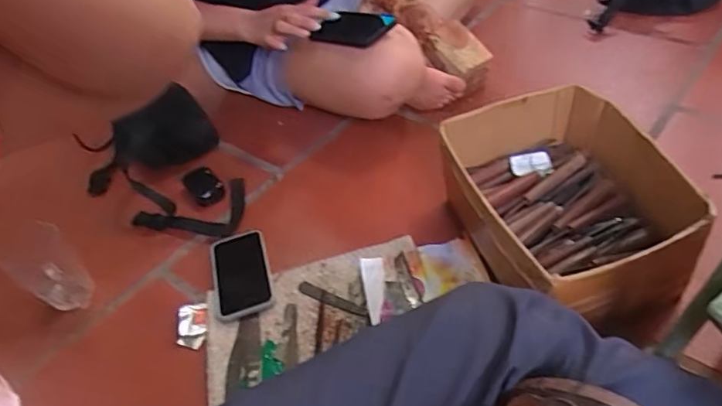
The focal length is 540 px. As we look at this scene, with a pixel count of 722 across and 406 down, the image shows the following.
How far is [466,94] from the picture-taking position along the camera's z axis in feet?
3.420

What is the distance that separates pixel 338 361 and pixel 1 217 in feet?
2.696

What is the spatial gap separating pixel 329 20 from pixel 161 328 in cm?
51.9

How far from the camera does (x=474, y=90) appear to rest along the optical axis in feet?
3.460

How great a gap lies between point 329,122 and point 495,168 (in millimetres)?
387

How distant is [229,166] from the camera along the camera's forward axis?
997 millimetres

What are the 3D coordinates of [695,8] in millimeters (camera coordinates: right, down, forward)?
(738, -431, 1136)

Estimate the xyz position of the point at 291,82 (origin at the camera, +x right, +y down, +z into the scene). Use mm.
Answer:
(-117, -211, 999)

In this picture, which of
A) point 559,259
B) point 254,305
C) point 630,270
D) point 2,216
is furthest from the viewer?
point 2,216

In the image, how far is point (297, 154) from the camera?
1.034 metres

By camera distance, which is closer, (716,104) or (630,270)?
(630,270)

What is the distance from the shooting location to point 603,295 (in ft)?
1.888

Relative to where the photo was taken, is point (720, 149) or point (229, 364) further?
point (720, 149)

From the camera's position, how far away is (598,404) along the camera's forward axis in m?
0.357

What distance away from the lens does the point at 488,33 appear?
1.323 metres

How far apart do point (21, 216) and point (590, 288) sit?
94.5 centimetres

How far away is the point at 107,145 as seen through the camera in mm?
1090

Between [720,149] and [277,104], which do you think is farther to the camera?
[277,104]

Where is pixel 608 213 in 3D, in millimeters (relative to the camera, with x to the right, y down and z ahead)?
(334, 13, 696)

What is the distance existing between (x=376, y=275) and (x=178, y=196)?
0.382 m

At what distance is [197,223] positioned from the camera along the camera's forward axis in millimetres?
898

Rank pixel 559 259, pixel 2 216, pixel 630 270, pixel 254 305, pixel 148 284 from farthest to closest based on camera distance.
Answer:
pixel 2 216 > pixel 148 284 > pixel 254 305 > pixel 559 259 > pixel 630 270

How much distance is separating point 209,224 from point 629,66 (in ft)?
2.793
